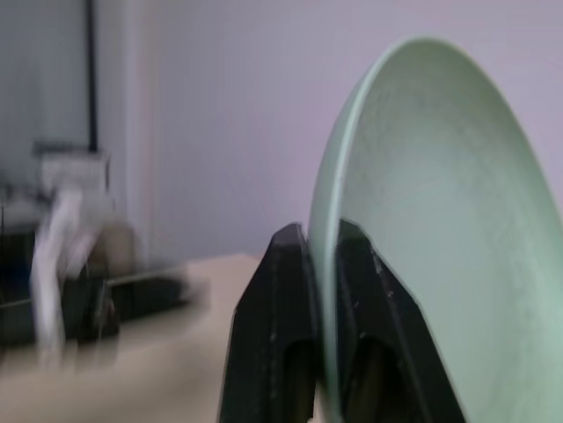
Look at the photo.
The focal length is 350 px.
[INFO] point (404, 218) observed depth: 5 in
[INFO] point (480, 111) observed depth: 6 in
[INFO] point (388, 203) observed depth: 5 in
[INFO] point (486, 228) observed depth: 7 in
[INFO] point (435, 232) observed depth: 6 in
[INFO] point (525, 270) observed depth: 7 in
